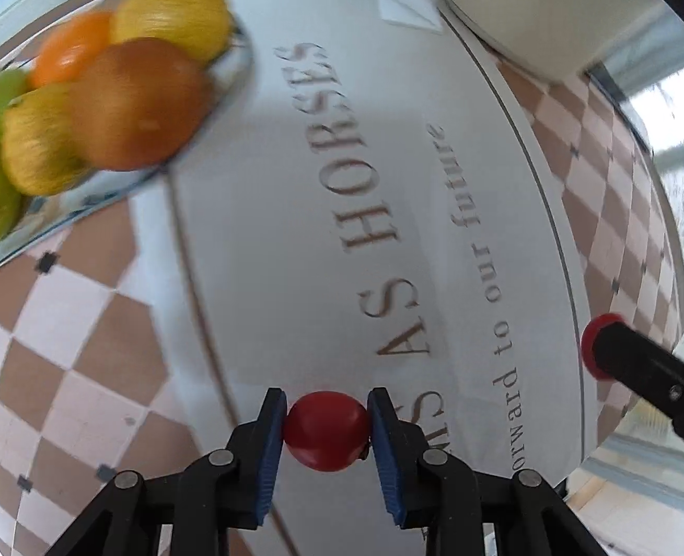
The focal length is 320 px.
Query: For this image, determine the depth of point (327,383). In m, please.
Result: 0.144 meters
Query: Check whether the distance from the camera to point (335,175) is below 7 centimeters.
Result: Nope
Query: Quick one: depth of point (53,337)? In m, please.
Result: 0.115 meters
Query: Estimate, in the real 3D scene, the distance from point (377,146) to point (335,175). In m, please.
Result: 0.031 meters
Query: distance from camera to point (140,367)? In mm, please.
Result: 126 millimeters
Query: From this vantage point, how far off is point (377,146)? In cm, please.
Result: 16.3 centimeters
